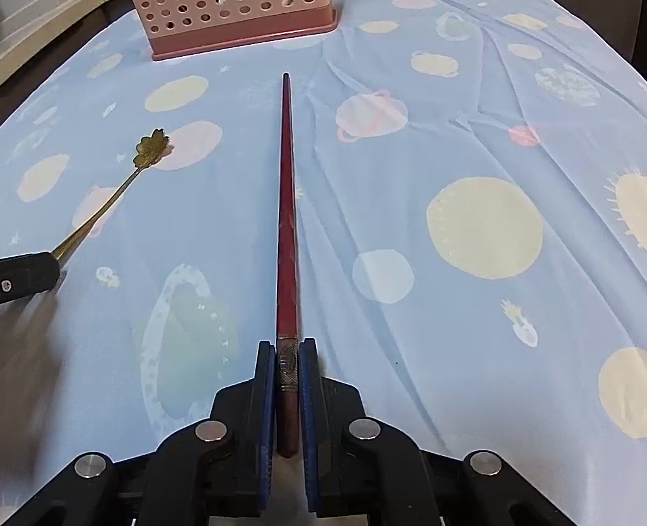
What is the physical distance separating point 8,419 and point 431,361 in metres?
0.182

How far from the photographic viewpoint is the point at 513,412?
0.110m

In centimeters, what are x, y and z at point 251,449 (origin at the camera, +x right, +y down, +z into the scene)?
(-1.4, 3.8, 7.2)

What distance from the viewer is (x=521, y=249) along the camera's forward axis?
14.6 centimetres

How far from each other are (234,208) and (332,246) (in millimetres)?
53

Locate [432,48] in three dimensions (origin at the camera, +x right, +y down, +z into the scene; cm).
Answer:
(8.6, -16.1, 25.7)

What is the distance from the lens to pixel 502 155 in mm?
179

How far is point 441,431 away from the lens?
11.1 centimetres

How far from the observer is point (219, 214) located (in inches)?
7.03

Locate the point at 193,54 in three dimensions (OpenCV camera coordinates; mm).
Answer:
(-119, -198, 317)

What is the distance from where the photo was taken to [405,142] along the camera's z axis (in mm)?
192

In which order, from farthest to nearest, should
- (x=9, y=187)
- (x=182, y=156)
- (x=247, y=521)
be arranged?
(x=9, y=187) > (x=182, y=156) > (x=247, y=521)

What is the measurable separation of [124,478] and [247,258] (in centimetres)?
10.9

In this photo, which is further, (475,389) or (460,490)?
(475,389)

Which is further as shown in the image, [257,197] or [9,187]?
[9,187]

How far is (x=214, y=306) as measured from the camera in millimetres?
149

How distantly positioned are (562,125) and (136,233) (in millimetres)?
245

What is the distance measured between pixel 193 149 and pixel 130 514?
0.654 feet

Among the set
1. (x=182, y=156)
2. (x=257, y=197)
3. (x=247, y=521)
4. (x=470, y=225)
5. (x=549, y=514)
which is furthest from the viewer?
(x=182, y=156)

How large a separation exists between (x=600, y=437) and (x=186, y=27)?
0.407m

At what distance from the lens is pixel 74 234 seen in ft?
0.613

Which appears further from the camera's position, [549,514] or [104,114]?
[104,114]

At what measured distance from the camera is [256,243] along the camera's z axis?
16.5 centimetres
